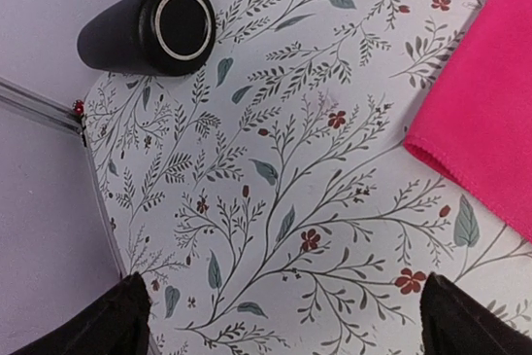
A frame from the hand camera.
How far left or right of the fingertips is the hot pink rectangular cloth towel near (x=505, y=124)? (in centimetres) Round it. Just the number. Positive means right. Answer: +14
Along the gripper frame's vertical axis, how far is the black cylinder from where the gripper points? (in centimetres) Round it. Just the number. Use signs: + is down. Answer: -5
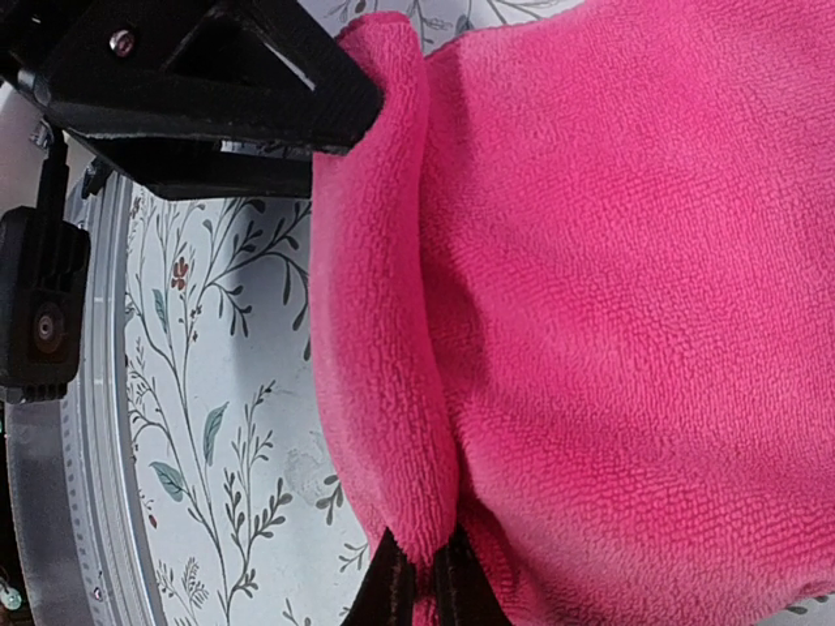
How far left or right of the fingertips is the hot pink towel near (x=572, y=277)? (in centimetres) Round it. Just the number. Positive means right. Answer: +3
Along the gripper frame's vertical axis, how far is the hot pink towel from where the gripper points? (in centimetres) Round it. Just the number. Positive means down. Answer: -6
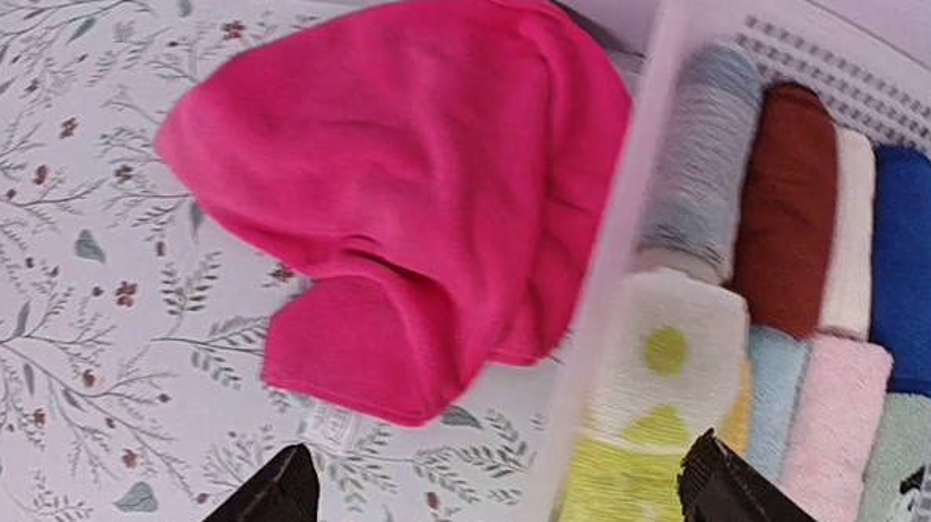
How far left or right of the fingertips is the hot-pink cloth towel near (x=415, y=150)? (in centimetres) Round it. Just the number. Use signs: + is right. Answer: -4
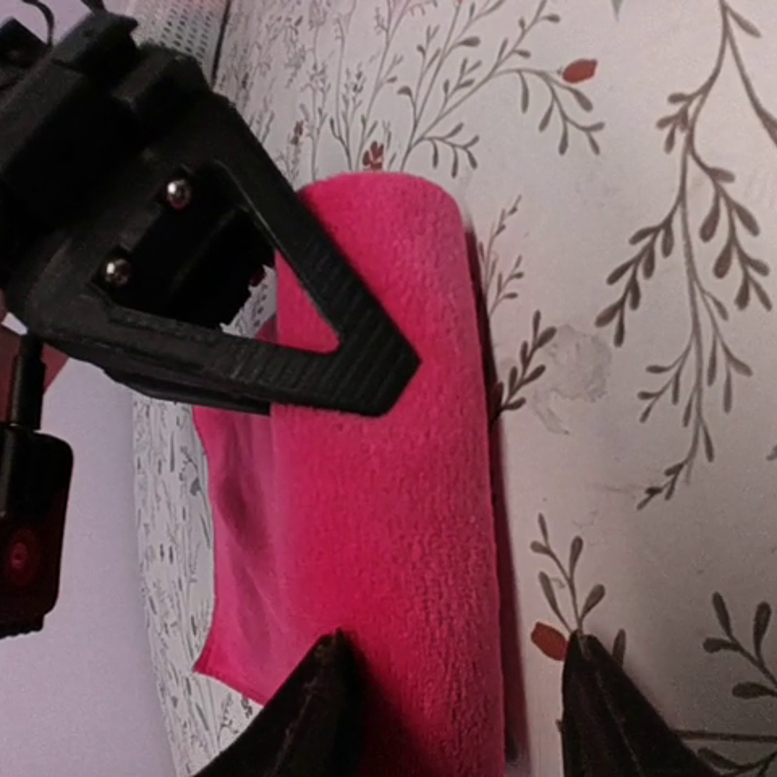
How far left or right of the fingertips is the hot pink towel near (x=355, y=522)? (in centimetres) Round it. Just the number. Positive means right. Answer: -2
